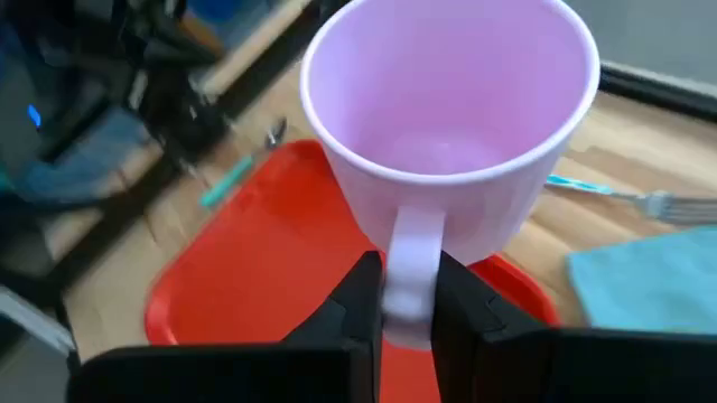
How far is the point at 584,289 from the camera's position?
32.8 cm

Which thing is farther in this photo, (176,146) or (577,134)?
(176,146)

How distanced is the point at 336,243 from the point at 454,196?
36.4 cm

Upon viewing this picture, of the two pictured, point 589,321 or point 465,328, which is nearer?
point 465,328

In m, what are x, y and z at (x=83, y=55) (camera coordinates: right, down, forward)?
(-0.329, -0.172, 0.422)

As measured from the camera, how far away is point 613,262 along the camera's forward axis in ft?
1.076

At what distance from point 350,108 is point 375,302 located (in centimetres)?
9.9

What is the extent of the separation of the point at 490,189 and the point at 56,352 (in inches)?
28.64

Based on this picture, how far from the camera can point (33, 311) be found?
1.720 feet

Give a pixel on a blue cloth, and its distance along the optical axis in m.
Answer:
[644,280], 0.314 m

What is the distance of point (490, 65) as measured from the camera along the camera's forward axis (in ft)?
0.496

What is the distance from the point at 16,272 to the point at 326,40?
707 millimetres

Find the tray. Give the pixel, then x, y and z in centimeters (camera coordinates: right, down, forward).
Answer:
[263, 269], at (-13.2, 9.0, 48.1)

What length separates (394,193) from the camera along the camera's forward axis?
0.105 m

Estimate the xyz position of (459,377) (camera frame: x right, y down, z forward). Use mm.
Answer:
(19, 34, 70)

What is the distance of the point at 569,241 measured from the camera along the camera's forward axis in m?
0.358

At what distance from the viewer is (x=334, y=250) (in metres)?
0.454

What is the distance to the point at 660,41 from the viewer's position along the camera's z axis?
42.4cm

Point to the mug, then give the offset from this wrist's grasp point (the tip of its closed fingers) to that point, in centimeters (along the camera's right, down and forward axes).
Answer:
(448, 106), offset (3.1, -6.4, 6.4)

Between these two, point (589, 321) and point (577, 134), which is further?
point (577, 134)
